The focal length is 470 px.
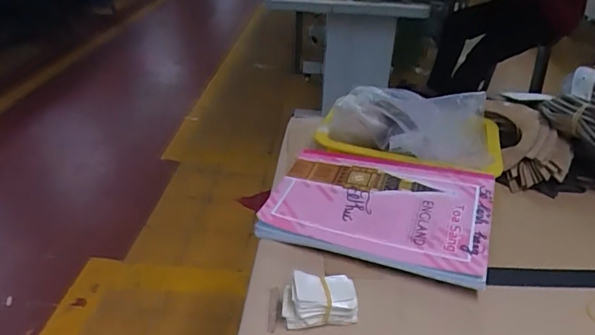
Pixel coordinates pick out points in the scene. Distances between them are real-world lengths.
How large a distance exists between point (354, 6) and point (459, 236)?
1226 mm

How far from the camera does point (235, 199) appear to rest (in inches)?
67.63

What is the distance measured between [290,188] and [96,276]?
3.425 feet

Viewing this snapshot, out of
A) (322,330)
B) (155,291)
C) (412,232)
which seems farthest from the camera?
(155,291)

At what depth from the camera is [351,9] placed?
1578mm

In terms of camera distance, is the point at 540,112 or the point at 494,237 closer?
the point at 494,237

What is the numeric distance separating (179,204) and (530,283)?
4.478ft

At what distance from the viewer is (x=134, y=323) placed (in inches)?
51.33

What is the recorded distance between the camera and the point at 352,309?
0.435 meters

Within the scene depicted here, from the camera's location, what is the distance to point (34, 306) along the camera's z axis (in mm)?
1333

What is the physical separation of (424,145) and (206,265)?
983 mm

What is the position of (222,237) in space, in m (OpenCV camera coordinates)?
(-0.260, 0.243, 1.619)

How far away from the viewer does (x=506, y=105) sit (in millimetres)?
721

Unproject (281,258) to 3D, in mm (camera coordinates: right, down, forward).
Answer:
(-17, 99, 508)

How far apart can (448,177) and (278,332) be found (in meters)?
0.282

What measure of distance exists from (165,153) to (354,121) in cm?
143.1

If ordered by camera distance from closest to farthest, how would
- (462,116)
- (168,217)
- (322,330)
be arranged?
1. (322,330)
2. (462,116)
3. (168,217)

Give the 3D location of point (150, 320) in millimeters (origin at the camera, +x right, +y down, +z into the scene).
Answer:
(-414, 430, 1321)

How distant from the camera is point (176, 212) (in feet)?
5.508

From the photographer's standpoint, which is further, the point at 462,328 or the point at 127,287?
the point at 127,287

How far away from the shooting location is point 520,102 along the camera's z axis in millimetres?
737

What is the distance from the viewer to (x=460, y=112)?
0.579 m

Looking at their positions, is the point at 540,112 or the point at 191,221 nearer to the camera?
the point at 540,112
